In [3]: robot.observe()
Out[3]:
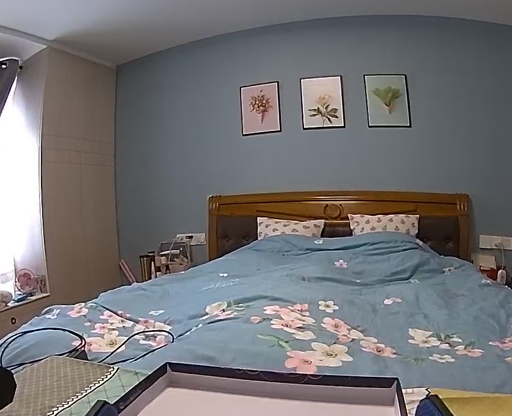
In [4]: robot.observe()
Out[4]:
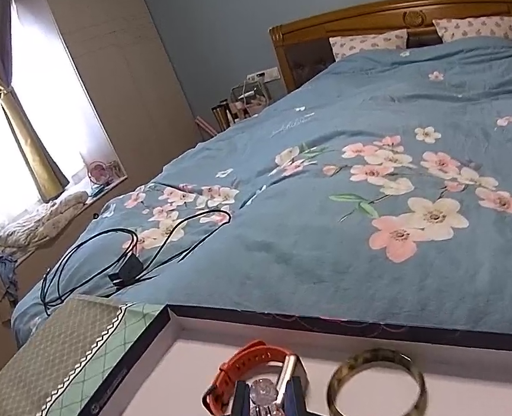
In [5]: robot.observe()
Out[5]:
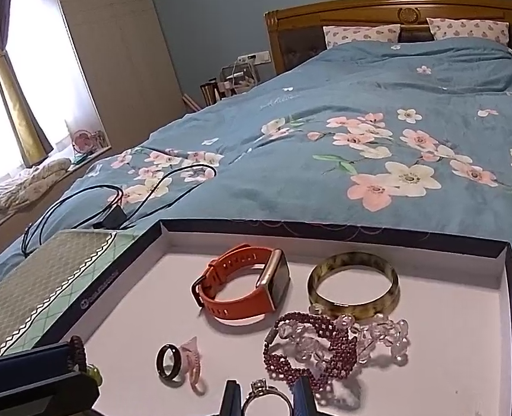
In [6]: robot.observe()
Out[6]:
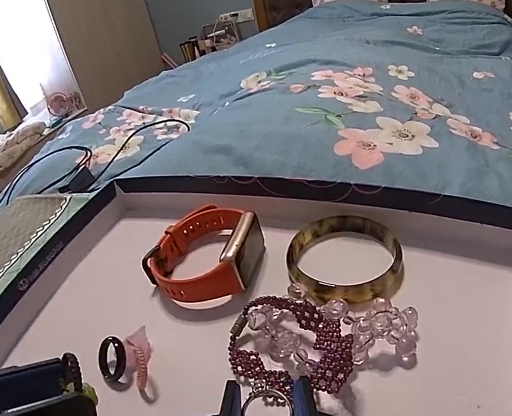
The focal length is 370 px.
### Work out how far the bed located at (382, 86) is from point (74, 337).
approx. 0.65 m

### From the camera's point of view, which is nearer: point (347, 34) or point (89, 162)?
point (89, 162)

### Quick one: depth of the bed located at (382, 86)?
approx. 0.64 m

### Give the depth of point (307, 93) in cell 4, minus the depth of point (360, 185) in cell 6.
1.44 m

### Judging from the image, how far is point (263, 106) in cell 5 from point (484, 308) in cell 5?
approx. 1.03 m

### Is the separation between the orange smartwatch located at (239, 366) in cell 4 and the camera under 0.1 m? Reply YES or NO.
NO

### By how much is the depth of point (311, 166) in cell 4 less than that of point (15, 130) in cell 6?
1.27 m

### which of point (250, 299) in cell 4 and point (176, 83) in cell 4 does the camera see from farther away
point (176, 83) in cell 4

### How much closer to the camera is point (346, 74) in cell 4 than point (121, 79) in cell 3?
1.36 m

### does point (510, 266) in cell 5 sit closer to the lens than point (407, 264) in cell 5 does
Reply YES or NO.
YES

